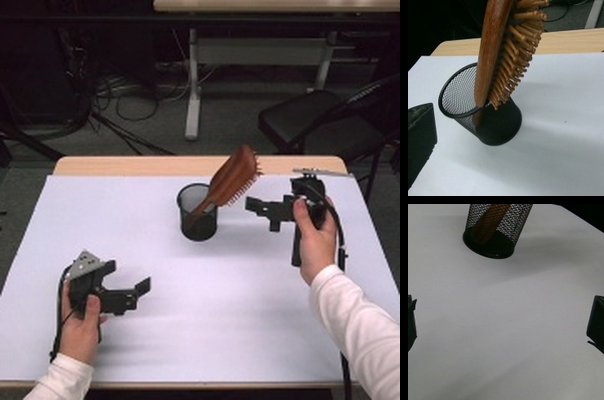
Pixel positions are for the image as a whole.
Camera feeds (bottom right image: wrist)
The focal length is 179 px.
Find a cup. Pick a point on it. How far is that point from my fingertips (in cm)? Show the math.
Where the fingertips would meet: at (505, 304), depth ≈ 11.2 cm
Cup: at (497, 228), depth ≈ 22.7 cm
Forward = object depth − fingertip depth = 22.7 − 11.2 = 11.5 cm
Right of the fingertips ≈ -0.1 cm
Down from the fingertips ≈ -9.6 cm
Distance = √(forward² + right² + down²) = √(11.5² + (-0.1)² + (-9.6)²) = 15.0 cm
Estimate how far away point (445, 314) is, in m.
0.17
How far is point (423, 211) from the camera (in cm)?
29.5
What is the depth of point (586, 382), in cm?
16.3
